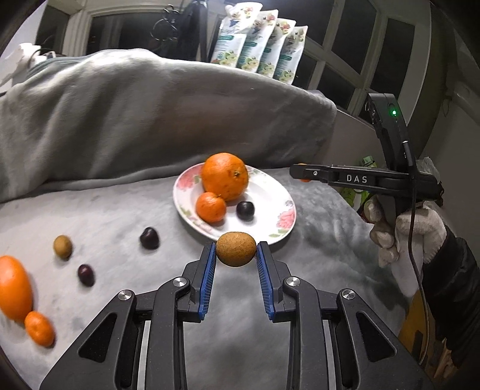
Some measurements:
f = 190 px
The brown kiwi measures 0.03m across.
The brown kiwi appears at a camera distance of 0.11m.
